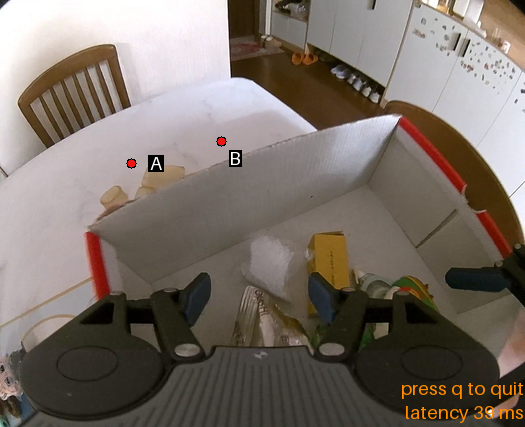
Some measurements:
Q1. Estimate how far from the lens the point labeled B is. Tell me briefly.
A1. Around 12.6 in.

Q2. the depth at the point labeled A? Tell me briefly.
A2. 11.7 in from the camera.

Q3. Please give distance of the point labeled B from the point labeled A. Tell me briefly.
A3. They're about 5.1 in apart.

